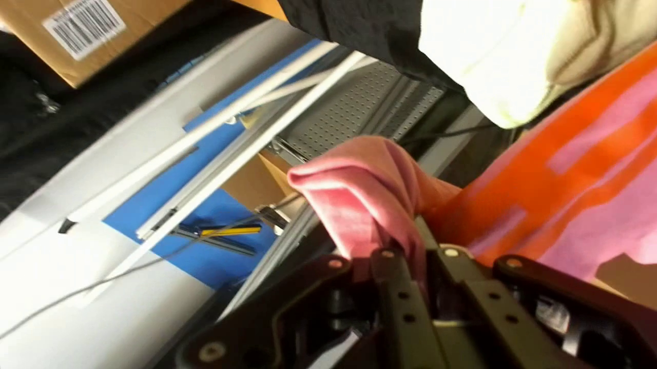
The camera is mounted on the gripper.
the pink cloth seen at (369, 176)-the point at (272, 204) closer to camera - The pink cloth seen at (369, 176).
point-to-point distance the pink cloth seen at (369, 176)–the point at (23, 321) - 162.1 centimeters.
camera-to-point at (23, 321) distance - 128.7 centimeters.
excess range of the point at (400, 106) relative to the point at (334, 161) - 102.9 centimeters.
